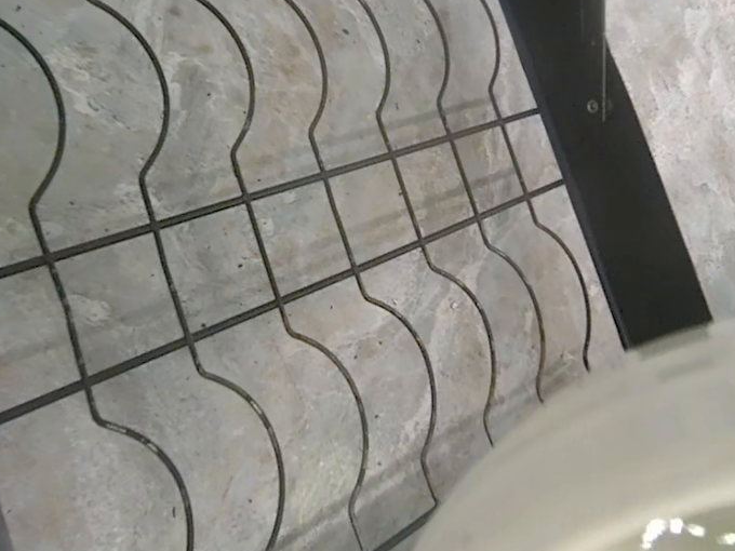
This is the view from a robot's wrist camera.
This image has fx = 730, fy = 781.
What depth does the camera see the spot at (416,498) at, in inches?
It's roughly 12.1 in from the lens.
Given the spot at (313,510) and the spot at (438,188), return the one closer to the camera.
The spot at (313,510) is nearer.
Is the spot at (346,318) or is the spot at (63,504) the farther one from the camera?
The spot at (346,318) is farther.
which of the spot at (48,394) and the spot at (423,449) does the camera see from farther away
The spot at (423,449) is deeper.
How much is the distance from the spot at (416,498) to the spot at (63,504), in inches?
About 5.4 in.
